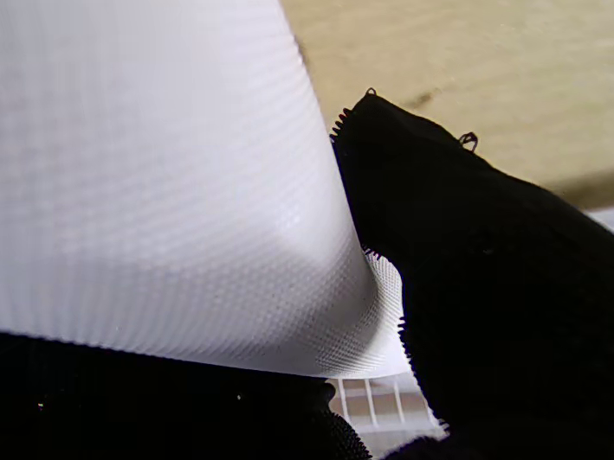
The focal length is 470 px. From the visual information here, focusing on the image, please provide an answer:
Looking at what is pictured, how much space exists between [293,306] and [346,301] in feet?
0.05

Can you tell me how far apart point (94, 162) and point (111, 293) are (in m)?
0.02

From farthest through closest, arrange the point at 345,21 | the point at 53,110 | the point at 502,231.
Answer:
1. the point at 345,21
2. the point at 502,231
3. the point at 53,110

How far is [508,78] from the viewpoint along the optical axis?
0.468 feet

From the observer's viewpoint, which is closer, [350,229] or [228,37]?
[228,37]

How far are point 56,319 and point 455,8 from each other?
0.332 feet

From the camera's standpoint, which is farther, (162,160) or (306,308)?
(306,308)

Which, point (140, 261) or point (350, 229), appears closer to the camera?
point (140, 261)

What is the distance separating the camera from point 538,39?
0.412ft

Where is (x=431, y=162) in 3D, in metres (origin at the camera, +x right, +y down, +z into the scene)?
(0.022, -0.012, 0.091)

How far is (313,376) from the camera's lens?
0.337 ft

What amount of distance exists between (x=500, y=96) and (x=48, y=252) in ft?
0.45

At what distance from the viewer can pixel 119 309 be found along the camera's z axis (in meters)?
0.07

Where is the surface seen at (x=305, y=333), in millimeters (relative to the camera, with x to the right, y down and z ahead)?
(-1, 20, 93)

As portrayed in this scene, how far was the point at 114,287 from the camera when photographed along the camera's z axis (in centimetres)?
6.7

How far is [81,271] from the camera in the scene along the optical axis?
0.207 feet

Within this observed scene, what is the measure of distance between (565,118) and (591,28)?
57 mm

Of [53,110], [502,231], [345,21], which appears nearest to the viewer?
[53,110]

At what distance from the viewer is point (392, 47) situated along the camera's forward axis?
4.65 inches

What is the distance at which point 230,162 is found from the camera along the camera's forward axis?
6.8 cm

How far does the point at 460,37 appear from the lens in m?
0.12

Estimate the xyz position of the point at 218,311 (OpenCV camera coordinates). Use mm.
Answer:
(-15, 14, 78)

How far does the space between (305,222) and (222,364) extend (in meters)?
0.03
